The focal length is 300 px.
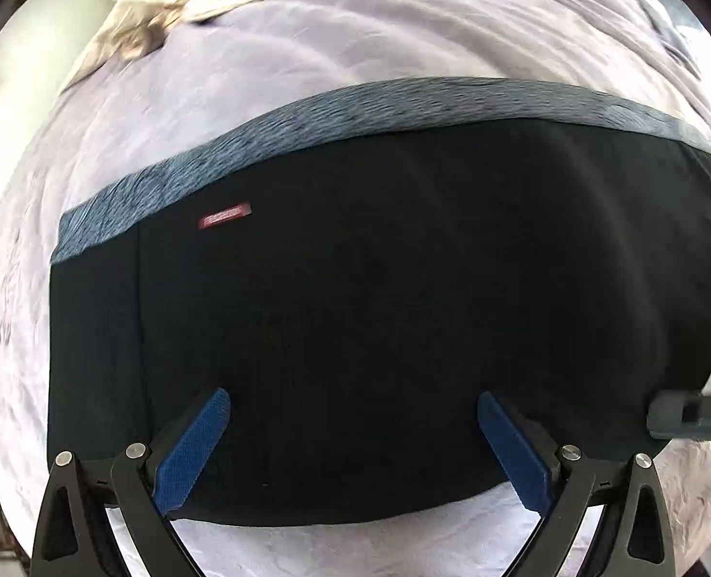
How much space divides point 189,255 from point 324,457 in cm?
10.6

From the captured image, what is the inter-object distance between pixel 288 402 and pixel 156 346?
2.72 inches

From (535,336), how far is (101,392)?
0.700 feet

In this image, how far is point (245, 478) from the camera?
0.097m

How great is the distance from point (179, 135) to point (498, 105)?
197 mm

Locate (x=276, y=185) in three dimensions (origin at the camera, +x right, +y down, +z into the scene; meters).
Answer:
(-0.036, -0.048, 0.128)

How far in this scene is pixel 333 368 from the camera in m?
0.107

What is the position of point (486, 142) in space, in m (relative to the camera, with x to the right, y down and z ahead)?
(0.068, -0.076, 0.130)

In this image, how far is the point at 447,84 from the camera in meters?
0.134

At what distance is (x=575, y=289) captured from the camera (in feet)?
0.356

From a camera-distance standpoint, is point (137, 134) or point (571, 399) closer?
point (571, 399)

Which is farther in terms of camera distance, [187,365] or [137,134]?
[137,134]

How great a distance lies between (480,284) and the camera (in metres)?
0.112

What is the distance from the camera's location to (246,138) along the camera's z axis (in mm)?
131

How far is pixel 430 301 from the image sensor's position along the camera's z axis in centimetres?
11.2

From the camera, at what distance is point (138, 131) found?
158 mm

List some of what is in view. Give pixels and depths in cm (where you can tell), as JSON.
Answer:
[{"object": "blue patterned waistband", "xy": [349, 113], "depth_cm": 13.1}, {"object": "small red label", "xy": [224, 215], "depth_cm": 12.6}, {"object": "lilac bedspread", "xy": [300, 36]}]

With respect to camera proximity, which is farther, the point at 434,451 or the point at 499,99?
the point at 499,99
